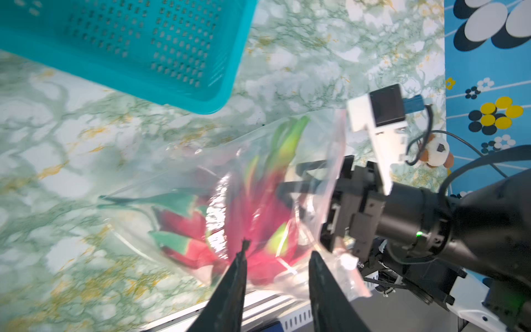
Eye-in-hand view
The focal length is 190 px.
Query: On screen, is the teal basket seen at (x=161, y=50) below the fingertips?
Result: no
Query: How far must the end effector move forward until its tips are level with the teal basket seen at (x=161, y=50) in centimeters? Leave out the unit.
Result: 25.5
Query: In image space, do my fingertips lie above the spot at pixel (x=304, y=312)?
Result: yes
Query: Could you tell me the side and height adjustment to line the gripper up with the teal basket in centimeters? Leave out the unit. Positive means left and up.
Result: (+17.0, +9.6)
